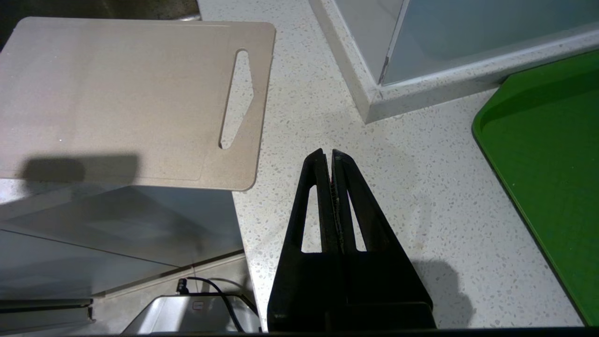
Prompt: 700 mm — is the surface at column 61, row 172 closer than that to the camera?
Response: Yes

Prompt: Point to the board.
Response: column 117, row 98

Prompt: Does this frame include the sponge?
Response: No

